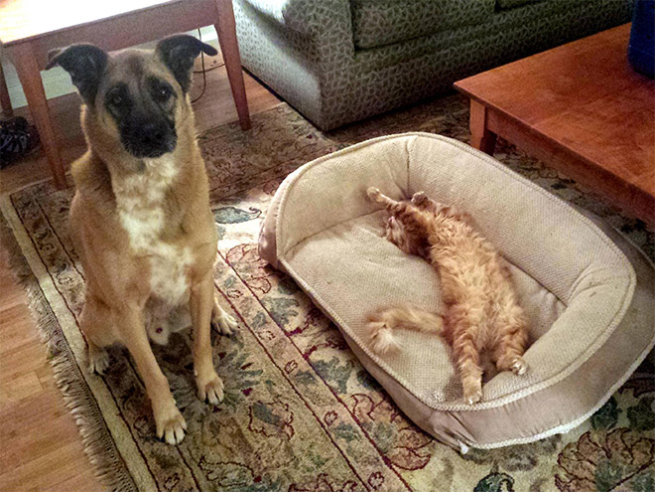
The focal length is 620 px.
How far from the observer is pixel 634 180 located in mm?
1551

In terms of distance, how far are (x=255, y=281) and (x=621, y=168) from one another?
1096 millimetres

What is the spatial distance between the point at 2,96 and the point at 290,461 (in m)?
2.35

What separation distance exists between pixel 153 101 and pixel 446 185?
1.03 metres

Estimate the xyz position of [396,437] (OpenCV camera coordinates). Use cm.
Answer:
(17, 46, 149)

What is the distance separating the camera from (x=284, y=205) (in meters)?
1.88

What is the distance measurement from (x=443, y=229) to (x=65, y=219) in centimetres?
137

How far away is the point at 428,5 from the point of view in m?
2.47

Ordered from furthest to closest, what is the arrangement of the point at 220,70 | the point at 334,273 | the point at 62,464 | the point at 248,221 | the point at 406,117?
the point at 220,70
the point at 406,117
the point at 248,221
the point at 334,273
the point at 62,464

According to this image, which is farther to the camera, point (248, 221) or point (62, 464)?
point (248, 221)

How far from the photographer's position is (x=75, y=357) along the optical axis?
175 centimetres

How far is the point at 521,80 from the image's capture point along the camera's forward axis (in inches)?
79.0

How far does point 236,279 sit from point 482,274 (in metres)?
0.77

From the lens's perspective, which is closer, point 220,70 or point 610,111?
point 610,111

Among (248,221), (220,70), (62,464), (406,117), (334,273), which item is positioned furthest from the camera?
(220,70)

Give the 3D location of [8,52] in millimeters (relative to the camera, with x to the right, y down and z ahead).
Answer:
(-1073, -651, 2080)

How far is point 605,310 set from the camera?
1.47 meters

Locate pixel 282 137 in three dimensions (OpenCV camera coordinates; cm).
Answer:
(-19, -46, 262)

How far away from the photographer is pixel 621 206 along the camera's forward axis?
1.63 m

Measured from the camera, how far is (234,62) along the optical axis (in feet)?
8.20

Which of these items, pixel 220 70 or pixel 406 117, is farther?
pixel 220 70

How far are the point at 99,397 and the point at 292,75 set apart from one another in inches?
62.1

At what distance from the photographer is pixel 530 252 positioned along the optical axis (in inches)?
68.9
